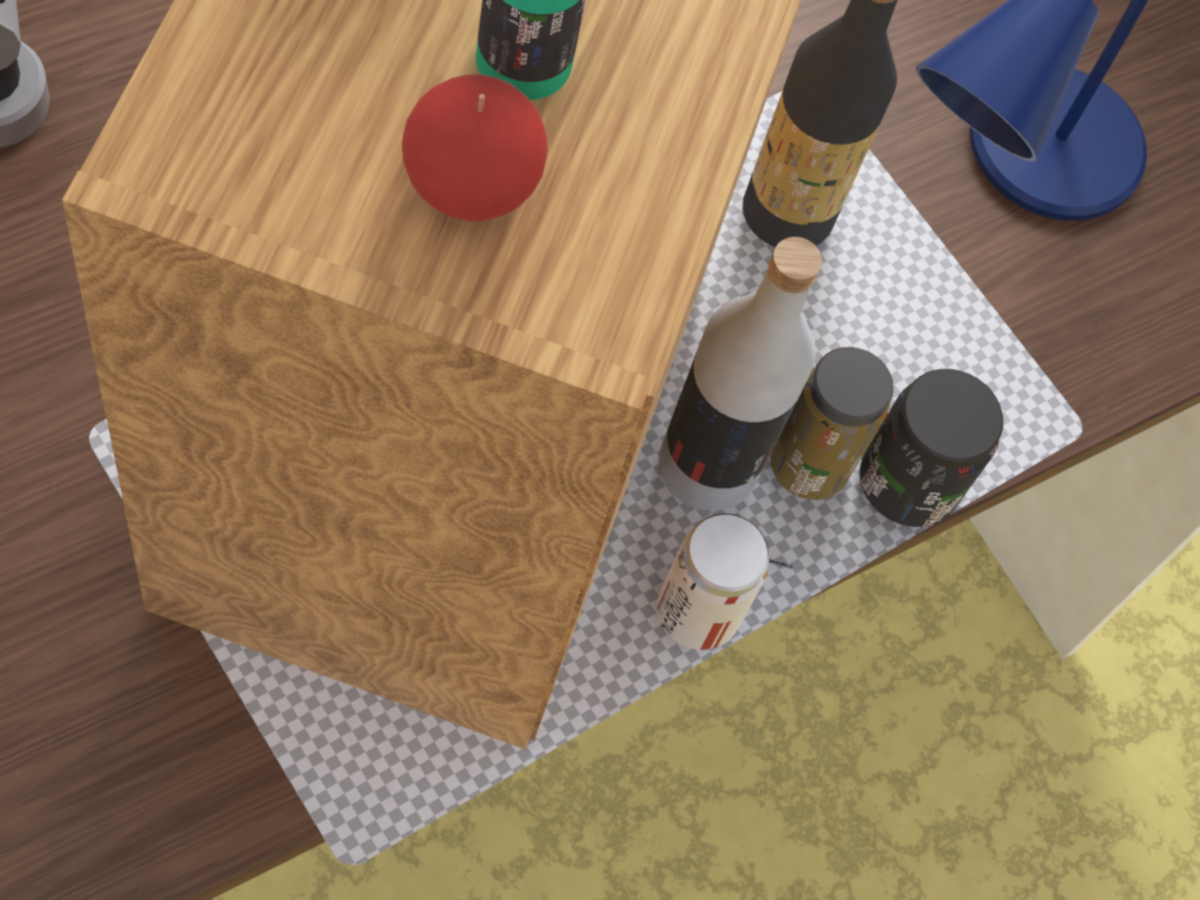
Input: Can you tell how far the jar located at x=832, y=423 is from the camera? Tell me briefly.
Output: Depth: 139 centimeters.
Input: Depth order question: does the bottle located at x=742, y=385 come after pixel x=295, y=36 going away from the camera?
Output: yes
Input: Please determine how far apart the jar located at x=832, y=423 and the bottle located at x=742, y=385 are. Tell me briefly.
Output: Close to 11 centimeters.
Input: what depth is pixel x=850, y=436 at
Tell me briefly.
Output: Close to 139 centimeters.
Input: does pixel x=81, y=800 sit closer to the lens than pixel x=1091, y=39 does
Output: yes
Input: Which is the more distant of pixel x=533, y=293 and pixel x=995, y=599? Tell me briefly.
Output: Pixel x=995, y=599.
